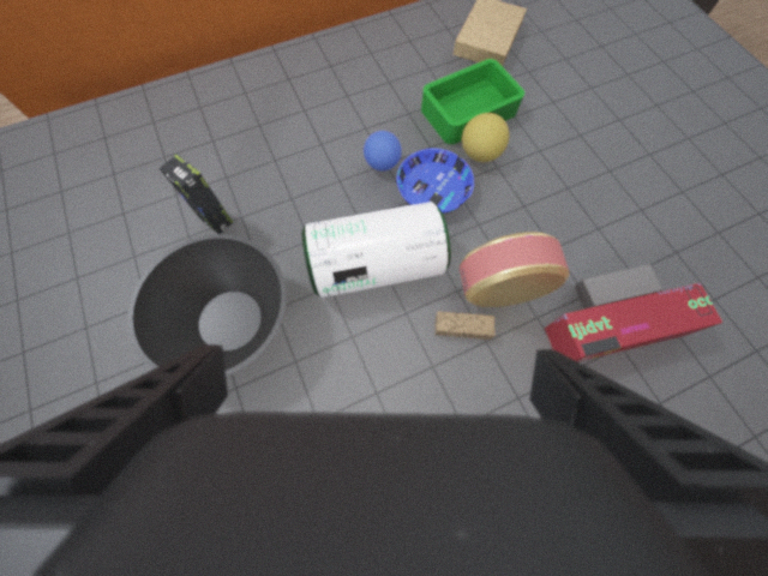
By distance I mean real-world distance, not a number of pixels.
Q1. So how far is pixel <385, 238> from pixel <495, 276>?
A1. ~9.2 centimetres

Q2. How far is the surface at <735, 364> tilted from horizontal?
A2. ~0 deg

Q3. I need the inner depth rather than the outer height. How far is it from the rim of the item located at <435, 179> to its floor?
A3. ~1.3 centimetres

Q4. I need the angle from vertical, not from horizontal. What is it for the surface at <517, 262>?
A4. ~76 deg

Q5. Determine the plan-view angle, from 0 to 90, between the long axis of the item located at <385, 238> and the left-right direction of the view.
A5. ~12 deg

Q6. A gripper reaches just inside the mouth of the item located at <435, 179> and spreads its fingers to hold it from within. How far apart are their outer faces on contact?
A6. ~7.6 centimetres

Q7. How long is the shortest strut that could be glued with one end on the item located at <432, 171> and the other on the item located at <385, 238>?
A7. ~1.0 centimetres

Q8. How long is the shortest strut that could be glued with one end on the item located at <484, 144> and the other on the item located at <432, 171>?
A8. ~1.0 centimetres

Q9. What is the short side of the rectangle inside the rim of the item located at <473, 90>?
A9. ~5.6 centimetres

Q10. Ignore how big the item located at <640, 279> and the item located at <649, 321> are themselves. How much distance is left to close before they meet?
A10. ~0.5 centimetres

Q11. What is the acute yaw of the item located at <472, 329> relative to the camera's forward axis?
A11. ~86 deg

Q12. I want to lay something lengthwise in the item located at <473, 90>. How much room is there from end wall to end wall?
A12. ~8.7 centimetres

